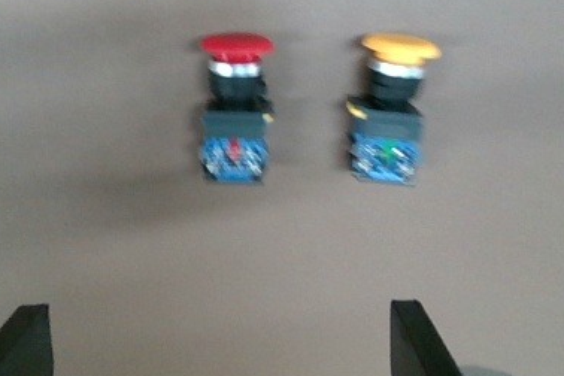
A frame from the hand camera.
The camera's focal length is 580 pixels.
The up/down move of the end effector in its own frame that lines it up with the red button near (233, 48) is 7.1 centimetres up.
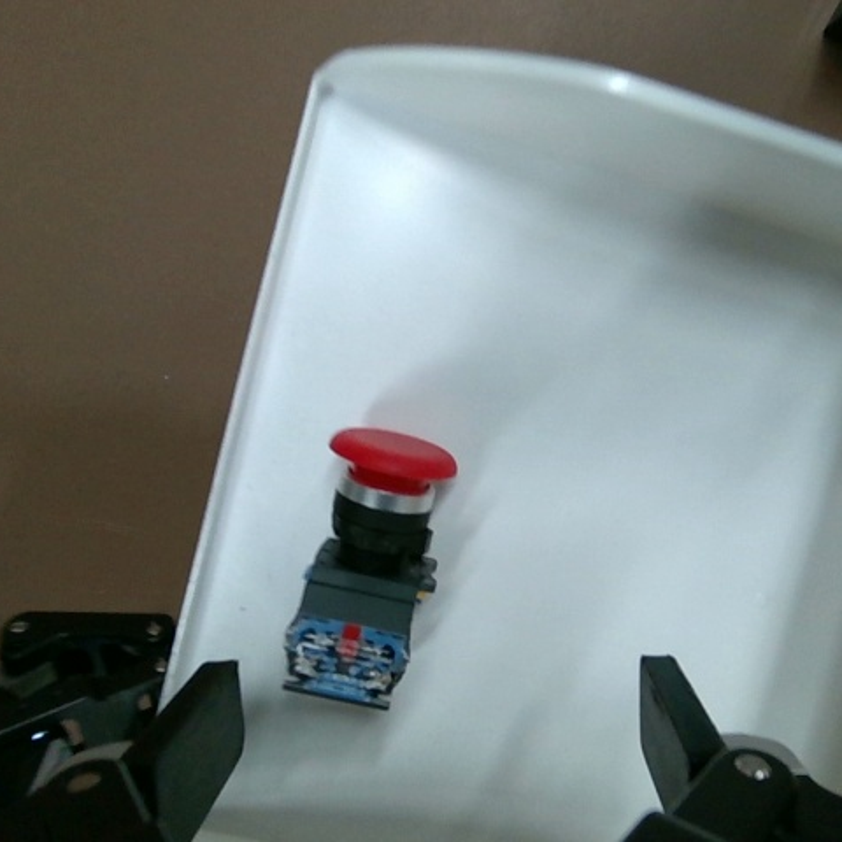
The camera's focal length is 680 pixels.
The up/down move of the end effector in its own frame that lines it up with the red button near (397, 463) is 4.2 centimetres up.
